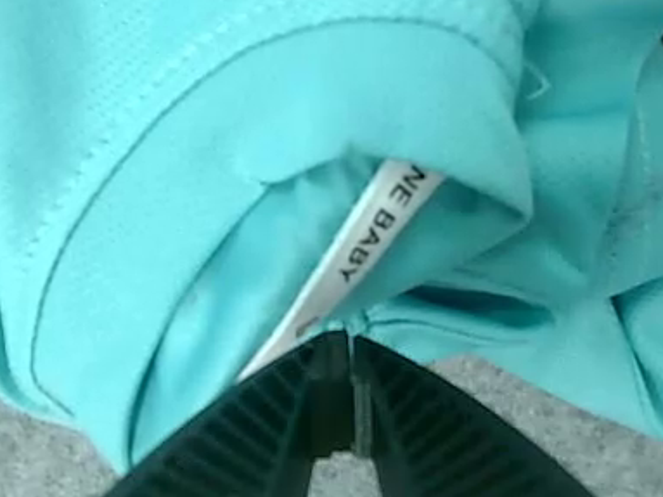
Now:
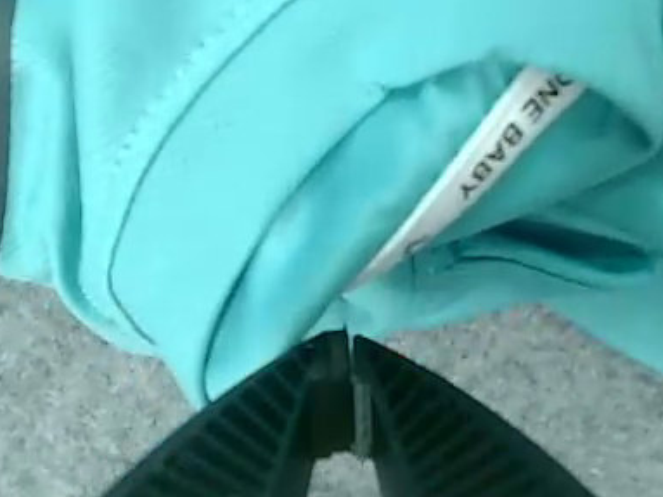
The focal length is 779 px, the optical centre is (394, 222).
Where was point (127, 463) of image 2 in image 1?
out of view
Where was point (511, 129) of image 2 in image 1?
[382, 214]
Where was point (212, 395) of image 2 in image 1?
hidden
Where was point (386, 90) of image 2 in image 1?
[266, 185]
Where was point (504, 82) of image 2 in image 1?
[370, 171]
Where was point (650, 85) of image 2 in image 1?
[506, 166]
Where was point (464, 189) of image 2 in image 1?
[344, 274]
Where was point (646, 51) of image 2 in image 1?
[498, 133]
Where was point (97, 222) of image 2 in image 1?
[15, 322]
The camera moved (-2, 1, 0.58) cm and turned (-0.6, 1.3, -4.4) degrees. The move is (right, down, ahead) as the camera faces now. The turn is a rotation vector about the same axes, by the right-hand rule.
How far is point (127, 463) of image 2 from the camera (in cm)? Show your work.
Same point in image 1: out of view, so can't triangulate
Depth by eye ≈ 18.6 cm
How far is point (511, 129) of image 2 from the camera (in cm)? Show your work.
Same point in image 1: (382, 214)
Lens distortion: small
Without the rotation = (382, 214) rotated by (0.6, -1.3, 4.4) degrees = (365, 204)
Parallax in x = 365 - 511 = -146 px
Pixels from centre = 365 - 394 = -29 px
Depth = (focal length · move right - pixels from centre · move ahead) / parallax = (779 · (-2) - (-29) · 0.58) / (-146) = (-1558 - (-16.82)) / (-146) = -1541.18 / (-146) = 10.6 cm
